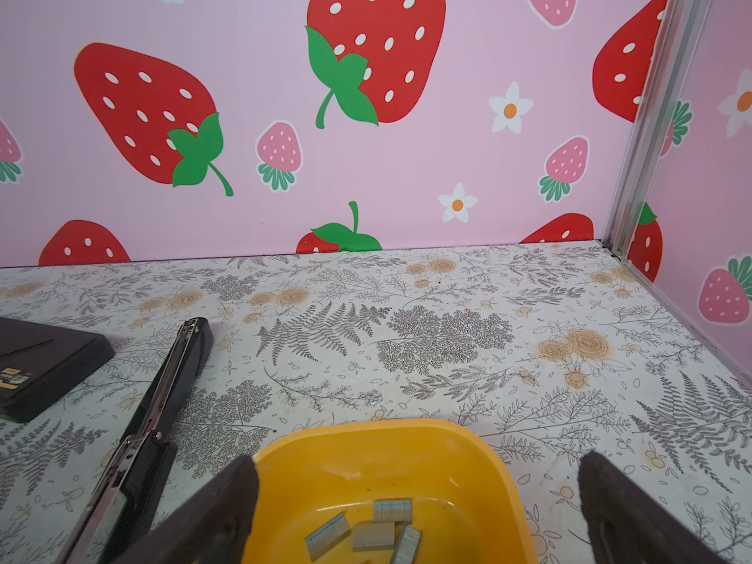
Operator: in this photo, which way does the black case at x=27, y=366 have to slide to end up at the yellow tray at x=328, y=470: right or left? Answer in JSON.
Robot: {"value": "right"}
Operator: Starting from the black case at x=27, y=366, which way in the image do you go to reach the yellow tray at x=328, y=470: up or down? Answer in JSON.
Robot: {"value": "down"}
